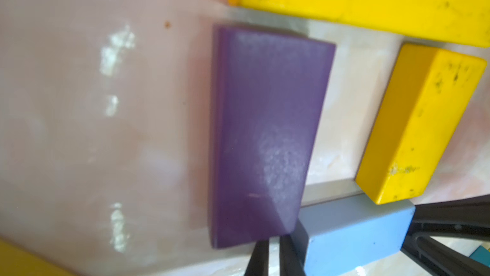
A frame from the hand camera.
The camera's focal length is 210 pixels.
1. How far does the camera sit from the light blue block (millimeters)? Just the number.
87
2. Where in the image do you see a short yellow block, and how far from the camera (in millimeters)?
(420,121), 77 millimeters
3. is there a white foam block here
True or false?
false
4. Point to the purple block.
(261,134)
